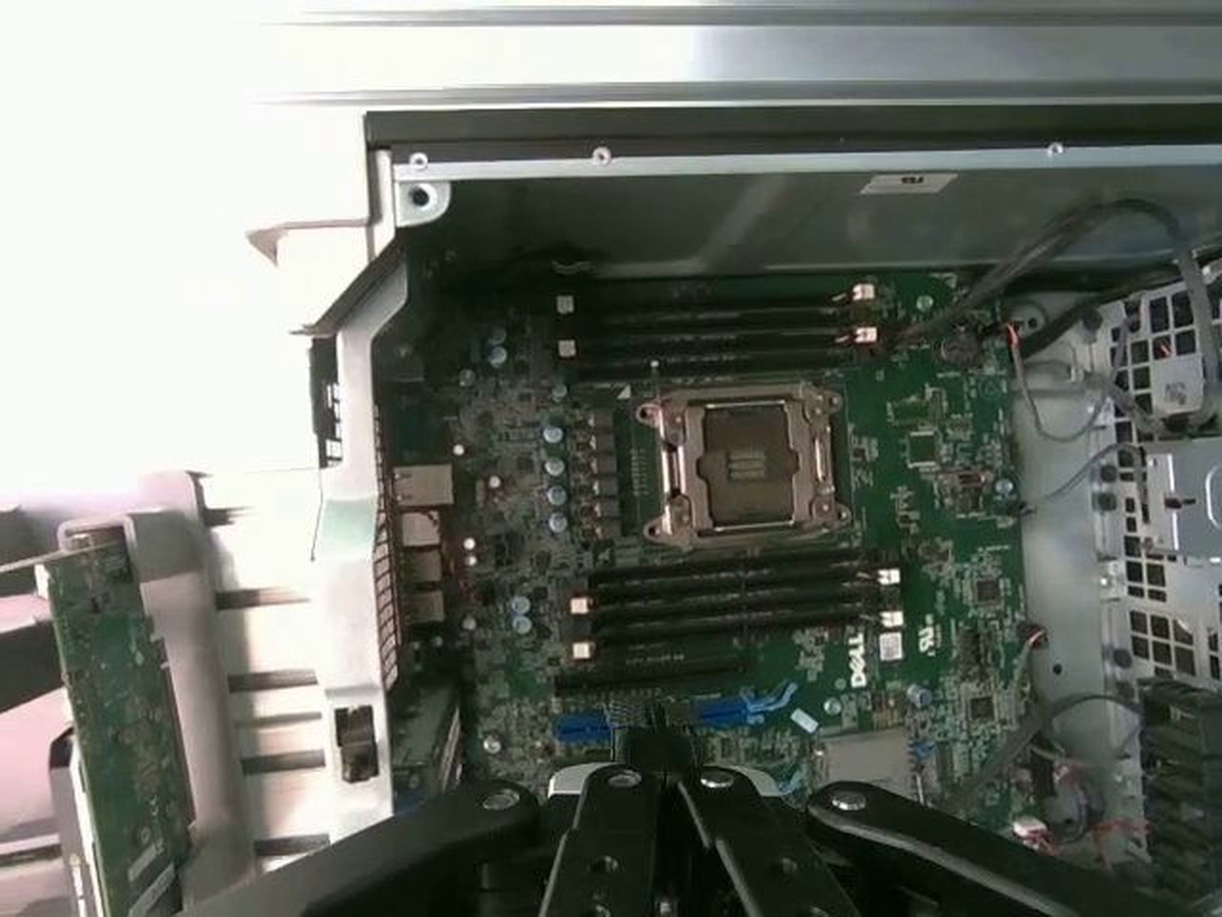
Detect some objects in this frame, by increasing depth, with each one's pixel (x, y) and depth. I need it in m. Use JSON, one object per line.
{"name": "green circuit board card", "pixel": [117, 682], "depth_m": 0.292}
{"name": "green computer motherboard", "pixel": [732, 501], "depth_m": 0.361}

